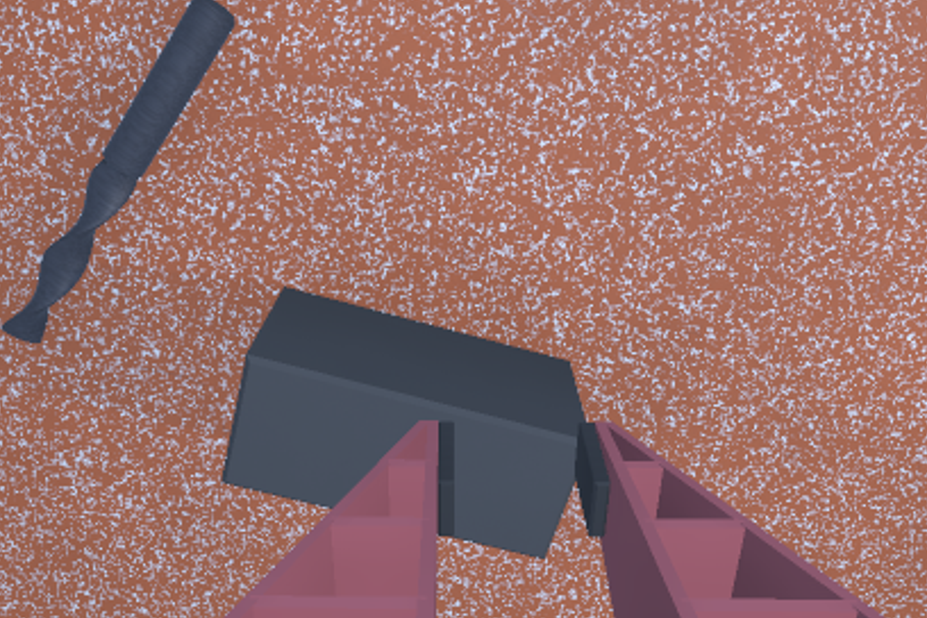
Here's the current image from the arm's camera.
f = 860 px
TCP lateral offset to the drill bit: 9 cm left.
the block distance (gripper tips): 6 cm.
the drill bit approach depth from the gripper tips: 8 cm.
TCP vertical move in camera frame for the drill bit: Up.
